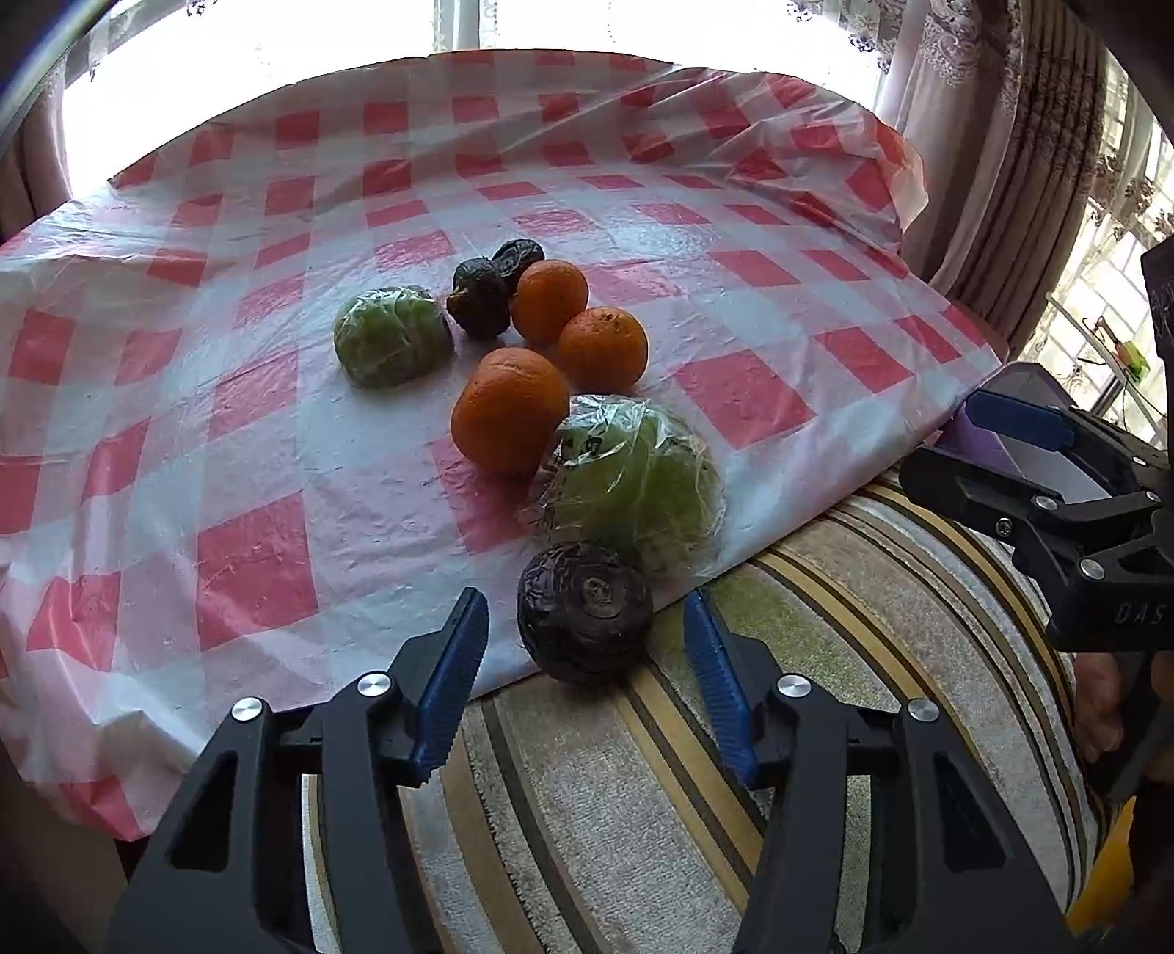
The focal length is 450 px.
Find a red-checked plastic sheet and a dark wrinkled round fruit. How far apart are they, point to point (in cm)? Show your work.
Red-checked plastic sheet: pixel (257, 410), depth ≈ 18.0 cm
Dark wrinkled round fruit: pixel (585, 613), depth ≈ 11.2 cm
Offset in the image plane ≈ 18.0 cm
Depth offset = 18.0 - 11.2 = 6.8 cm
Distance = sqrt(offset in the image plane^2 + depth offset^2) = sqrt(18.0^2 + 6.8^2) = 19.2 cm
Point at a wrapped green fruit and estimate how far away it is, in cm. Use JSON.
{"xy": [636, 481], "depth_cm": 13.0}
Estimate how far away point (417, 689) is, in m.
0.08
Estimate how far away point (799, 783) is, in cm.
5.1
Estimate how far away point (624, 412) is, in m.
0.14
